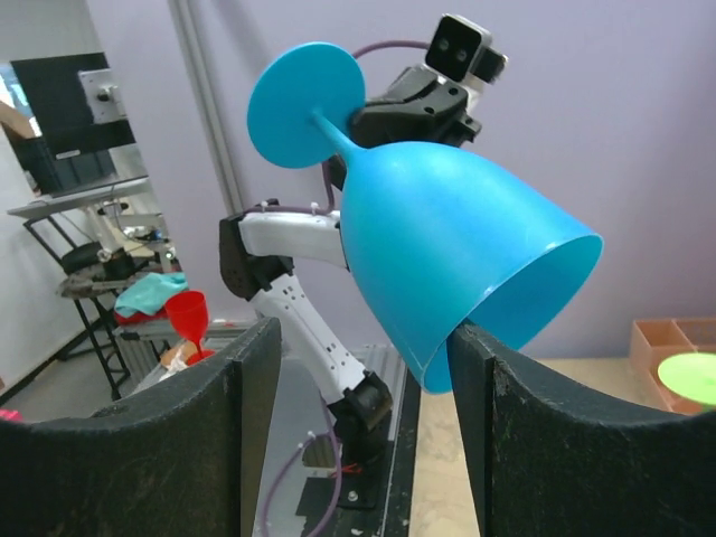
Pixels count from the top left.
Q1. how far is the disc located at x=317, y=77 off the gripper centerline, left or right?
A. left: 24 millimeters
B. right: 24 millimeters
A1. A

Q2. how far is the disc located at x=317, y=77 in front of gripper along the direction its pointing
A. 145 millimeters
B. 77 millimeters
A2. A

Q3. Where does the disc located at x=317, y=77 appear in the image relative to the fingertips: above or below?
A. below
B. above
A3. B

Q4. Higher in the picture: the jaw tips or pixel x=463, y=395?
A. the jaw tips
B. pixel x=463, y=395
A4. A

